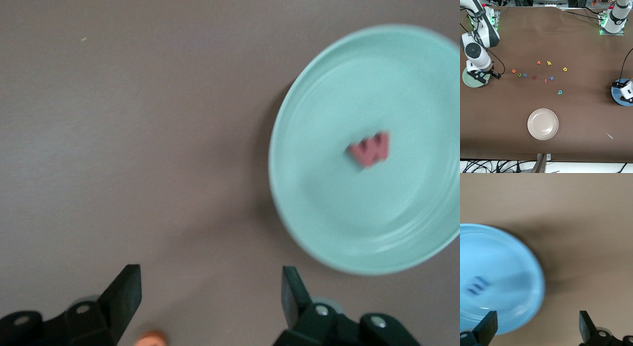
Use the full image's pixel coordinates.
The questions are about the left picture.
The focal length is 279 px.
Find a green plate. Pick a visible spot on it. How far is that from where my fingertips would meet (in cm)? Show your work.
Where the fingertips would meet: pixel (213, 275), depth ~ 16.4 cm
Green plate: pixel (324, 209), depth ~ 24.2 cm
Forward = object depth - fingertip depth = 24.2 - 16.4 = 7.8 cm
Right of the fingertips ~ 9.2 cm
Down from the fingertips ~ -2.8 cm
Distance = sqrt(forward**2 + right**2 + down**2) = sqrt(7.8**2 + 9.2**2 + (-2.8)**2) = 12.4 cm
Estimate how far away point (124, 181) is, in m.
0.226
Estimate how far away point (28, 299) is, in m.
0.230
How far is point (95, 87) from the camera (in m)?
0.214
